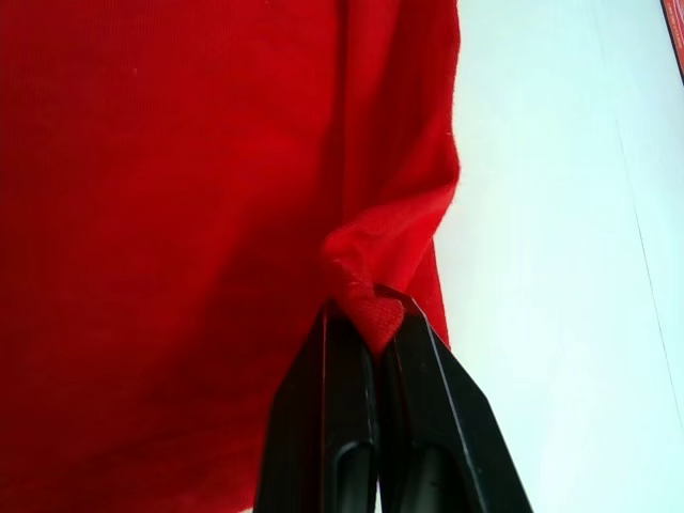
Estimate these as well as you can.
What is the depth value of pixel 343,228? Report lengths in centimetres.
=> 8.8 cm
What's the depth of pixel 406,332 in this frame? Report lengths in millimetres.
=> 67 mm
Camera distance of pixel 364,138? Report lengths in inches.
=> 5.2 in
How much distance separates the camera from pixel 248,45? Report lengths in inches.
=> 5.1 in
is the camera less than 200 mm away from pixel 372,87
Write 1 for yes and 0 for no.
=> 1
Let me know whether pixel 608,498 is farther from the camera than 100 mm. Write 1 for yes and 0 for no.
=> 1
